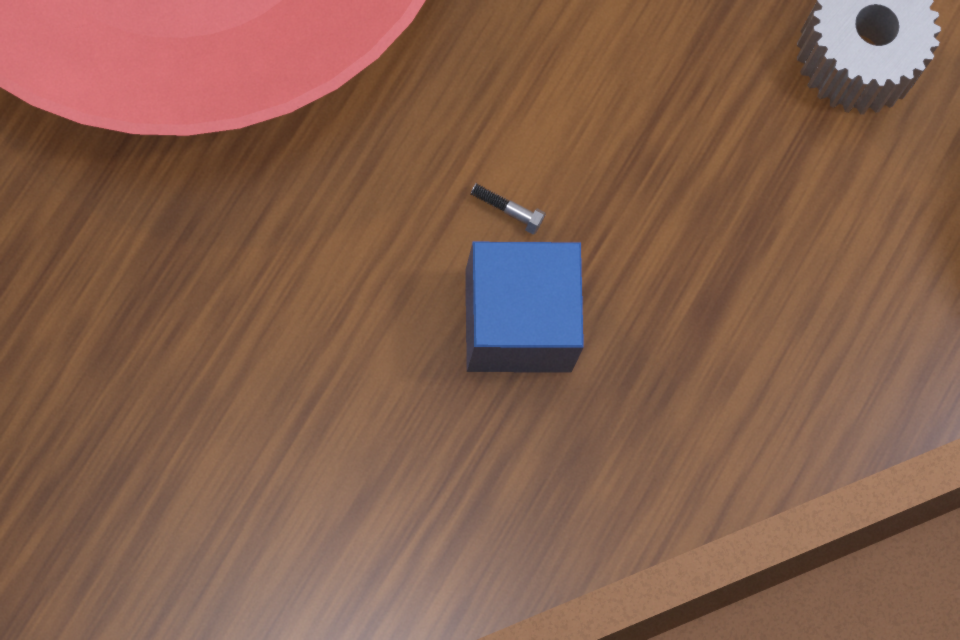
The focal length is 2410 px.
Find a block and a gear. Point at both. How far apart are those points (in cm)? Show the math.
Block: pixel (523, 306), depth ~ 62.1 cm
Gear: pixel (862, 62), depth ~ 65.1 cm
Difference in the image plane ~ 11.4 cm
Depth difference = 65.1 - 62.1 = 3.0 cm
Straight-line distance = sqrt(difference in the image plane**2 + depth difference**2) = sqrt(11.4**2 + 3.0**2) = 11.8 cm
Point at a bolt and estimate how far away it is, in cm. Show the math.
Position in the image: (511, 208)
Opposite edges: (472, 189), (540, 223)
Apparent size = sqrt((540 - 472)**2 + (223 - 189)**2) = 76 px
True size ~ 2.1 cm
Depth = focal length * true size / apparent size = 2410 * 2.1 / 76 = 66.6 cm
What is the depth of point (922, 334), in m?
0.657
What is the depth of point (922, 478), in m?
0.569
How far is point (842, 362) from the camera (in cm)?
65.3
